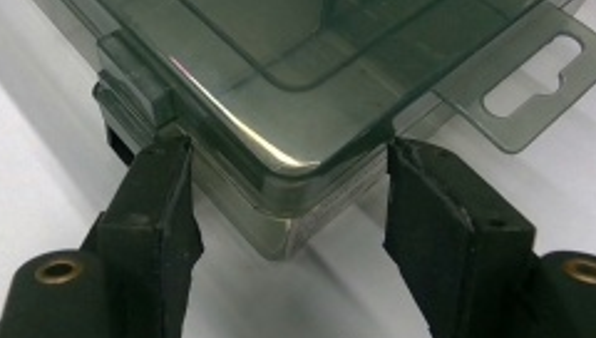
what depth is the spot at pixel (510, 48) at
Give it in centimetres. 11.9 centimetres.
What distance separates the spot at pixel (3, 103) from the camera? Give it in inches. 5.6 inches.
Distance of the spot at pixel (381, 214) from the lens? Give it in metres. 0.137 metres.
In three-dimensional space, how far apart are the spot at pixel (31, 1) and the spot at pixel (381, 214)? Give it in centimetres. 12.7 centimetres.
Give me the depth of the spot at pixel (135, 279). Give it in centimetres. 6.4 centimetres.
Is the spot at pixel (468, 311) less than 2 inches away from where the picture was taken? No.
